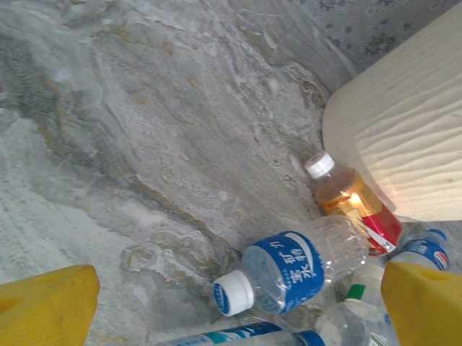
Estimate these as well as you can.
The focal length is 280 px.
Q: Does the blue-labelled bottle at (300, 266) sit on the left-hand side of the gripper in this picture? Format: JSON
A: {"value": false}
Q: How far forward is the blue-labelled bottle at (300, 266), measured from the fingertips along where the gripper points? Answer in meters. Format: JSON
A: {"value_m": 0.108}
